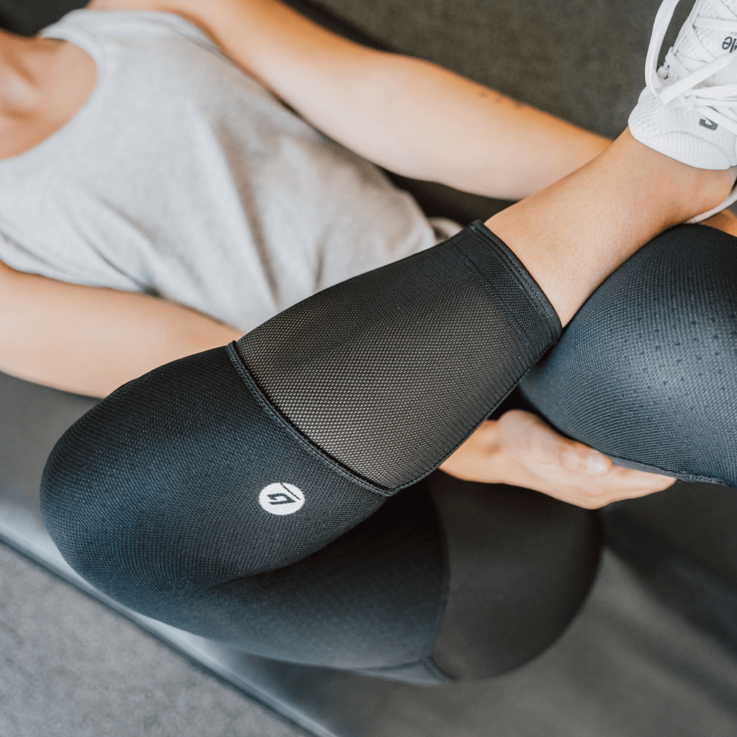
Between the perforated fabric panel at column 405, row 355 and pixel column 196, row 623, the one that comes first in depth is the perforated fabric panel at column 405, row 355.
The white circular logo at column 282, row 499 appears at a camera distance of 20.0 inches.
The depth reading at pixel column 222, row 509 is 20.1 inches.
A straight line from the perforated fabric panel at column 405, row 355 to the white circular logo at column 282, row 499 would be 4.6 inches long.
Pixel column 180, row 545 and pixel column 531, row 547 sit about 11.2 inches from each other.
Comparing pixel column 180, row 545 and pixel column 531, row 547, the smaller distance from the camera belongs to pixel column 180, row 545.
